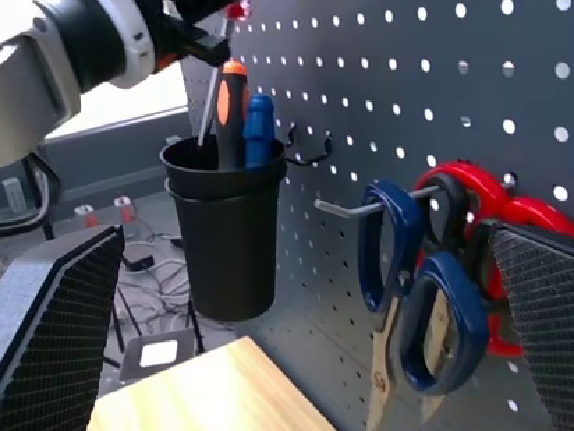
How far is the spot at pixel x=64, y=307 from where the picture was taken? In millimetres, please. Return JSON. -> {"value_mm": 75}
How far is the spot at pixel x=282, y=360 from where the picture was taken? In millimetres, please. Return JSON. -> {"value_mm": 588}
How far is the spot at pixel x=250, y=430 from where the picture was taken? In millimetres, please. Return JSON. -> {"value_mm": 487}
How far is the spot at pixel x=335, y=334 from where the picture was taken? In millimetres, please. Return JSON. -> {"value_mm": 455}
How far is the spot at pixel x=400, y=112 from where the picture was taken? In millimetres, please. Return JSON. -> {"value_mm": 278}
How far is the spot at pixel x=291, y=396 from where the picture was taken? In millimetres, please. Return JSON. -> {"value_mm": 516}
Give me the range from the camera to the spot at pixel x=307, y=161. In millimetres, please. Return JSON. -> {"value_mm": 372}
